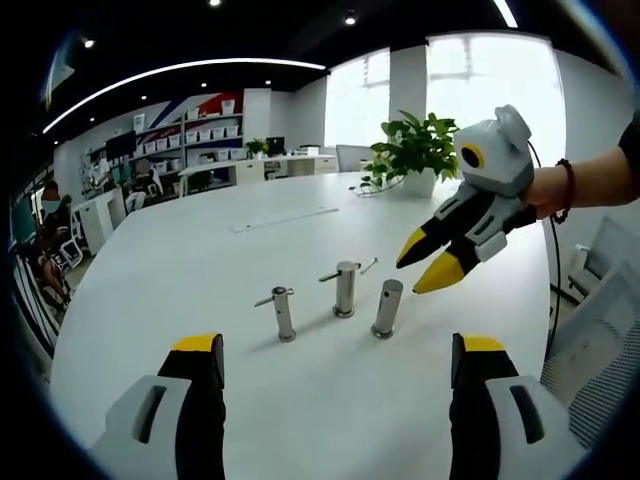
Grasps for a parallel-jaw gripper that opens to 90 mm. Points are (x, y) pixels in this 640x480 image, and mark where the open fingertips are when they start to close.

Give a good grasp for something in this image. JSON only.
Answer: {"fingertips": [[240, 321], [315, 312]]}

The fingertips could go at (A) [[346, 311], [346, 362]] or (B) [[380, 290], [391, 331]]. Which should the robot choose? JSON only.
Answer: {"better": "B", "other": "misses"}

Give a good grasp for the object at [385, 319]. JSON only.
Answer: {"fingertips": [[370, 300], [407, 313]]}

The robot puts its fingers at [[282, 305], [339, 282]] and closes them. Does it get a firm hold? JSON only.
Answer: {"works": false, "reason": "finger_hits_object"}

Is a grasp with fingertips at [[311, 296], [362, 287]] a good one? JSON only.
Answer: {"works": true}

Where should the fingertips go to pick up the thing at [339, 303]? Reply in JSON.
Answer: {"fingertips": [[322, 286], [364, 299]]}

